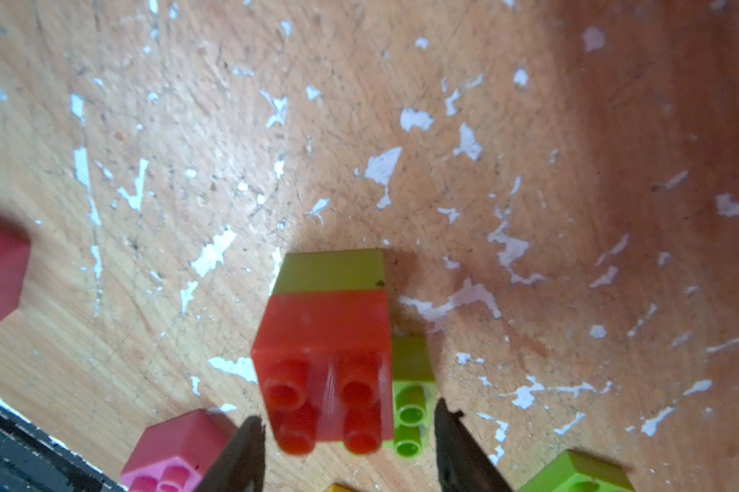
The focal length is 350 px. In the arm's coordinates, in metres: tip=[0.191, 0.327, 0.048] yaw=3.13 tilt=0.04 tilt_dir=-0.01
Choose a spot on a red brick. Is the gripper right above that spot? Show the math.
Red brick: pixel (327, 363)
Spot straight below the gripper: (358, 343)
Gap right in the image ≈ -0.006 m
Gap up in the image ≈ 0.031 m (as if seen from straight overhead; perspective puts the point's pixel below the landing spot)
Image right, in the arm's axes = (cos(yaw), sin(yaw)) = (cos(3.13), sin(3.13)) = (-1.000, 0.012)
Image up, in the arm's axes = (-sin(yaw), cos(yaw)) = (-0.012, -1.000)
Move = gap right × image right + gap up × image up = -0.006 × (-1.000, 0.012) + 0.031 × (-0.012, -1.000) = (0.006, -0.031) m
Target = tip + move = (0.191, 0.327) + (0.006, -0.031) = (0.197, 0.296) m
Length of the move = √(0.006² + (-0.031)²) = 0.032 m
Lined up (within 0.02 m)? 0.032 ≥ 0.02, so no
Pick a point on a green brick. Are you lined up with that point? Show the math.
Green brick: pixel (332, 270)
Spot straight below the gripper: (358, 343)
Gap right in the image ≈ -0.008 m
Gap up in the image ≈ 0.035 m
Image right, in the arm's axes = (cos(yaw), sin(yaw)) = (cos(3.13), sin(3.13)) = (-1.000, 0.012)
Image up, in the arm's axes = (-sin(yaw), cos(yaw)) = (-0.012, -1.000)
Move = gap right × image right + gap up × image up = -0.008 × (-1.000, 0.012) + 0.035 × (-0.012, -1.000) = (0.008, -0.035) m
Target = tip + move = (0.191, 0.327) + (0.008, -0.035) = (0.199, 0.292) m
Length of the move = √(0.008² + (-0.035)²) = 0.036 m
Lined up (within 0.02 m)? 0.036 ≥ 0.02, so no
